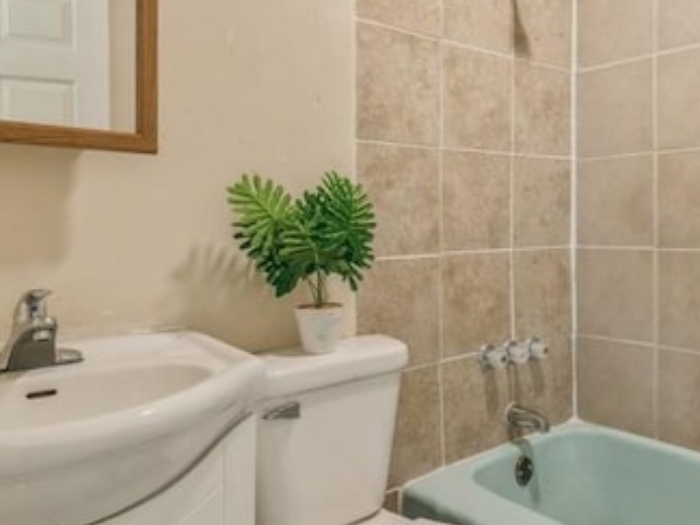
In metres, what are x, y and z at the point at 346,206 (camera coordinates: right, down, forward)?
(0.00, -0.12, 1.24)

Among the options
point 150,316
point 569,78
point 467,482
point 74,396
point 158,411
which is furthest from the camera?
point 569,78

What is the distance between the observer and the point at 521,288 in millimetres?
1790

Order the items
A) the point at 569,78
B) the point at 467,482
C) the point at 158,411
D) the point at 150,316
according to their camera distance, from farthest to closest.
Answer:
the point at 569,78 > the point at 467,482 > the point at 150,316 > the point at 158,411

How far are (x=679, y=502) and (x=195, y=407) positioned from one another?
140 cm

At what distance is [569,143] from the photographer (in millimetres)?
1884

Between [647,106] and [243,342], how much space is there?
130cm

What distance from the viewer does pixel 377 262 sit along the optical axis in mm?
1510

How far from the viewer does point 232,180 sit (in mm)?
1323

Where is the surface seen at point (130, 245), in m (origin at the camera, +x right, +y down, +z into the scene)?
(-0.40, -0.04, 1.22)

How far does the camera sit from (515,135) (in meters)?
1.74

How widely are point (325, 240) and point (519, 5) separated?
1036 mm

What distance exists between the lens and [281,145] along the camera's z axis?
4.53ft

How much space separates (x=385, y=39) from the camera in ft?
4.89

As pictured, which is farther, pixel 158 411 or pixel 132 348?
pixel 132 348

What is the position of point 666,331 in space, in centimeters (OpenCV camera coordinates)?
(92, 20, 167)

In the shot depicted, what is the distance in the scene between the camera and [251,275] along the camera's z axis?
1.36m

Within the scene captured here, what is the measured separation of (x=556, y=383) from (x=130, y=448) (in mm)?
1452

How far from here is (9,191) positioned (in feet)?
3.66

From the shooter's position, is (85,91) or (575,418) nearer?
(85,91)

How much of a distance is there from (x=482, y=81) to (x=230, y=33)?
718 mm

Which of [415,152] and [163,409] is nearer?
[163,409]

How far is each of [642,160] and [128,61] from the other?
54.2 inches
